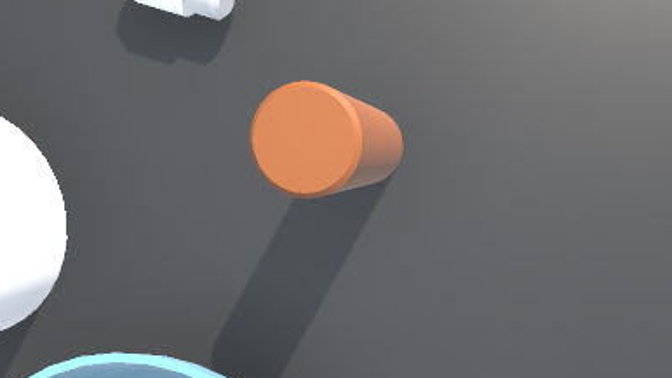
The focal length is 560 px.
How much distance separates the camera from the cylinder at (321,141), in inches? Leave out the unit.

5.2

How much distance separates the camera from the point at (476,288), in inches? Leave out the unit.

7.7

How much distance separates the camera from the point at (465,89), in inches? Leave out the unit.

7.6

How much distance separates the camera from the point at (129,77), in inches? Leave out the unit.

8.8

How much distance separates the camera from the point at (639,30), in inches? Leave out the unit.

6.9

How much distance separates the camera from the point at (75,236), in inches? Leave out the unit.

9.2

